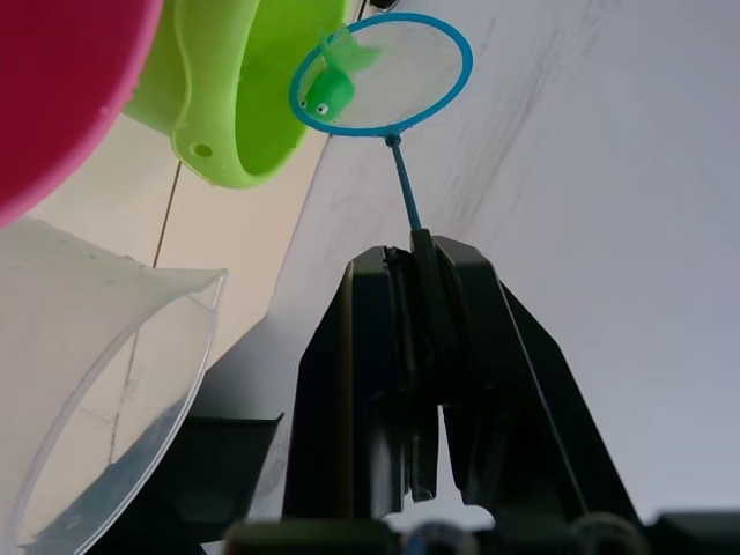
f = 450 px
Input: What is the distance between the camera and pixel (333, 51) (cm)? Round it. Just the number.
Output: 19
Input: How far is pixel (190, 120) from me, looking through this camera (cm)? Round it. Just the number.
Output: 17
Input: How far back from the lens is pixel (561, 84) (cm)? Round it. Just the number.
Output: 61
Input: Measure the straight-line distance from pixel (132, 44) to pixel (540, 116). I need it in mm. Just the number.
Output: 621
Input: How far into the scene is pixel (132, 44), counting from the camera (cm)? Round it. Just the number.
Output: 10
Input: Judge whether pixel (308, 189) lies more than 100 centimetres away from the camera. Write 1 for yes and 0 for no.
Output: 0
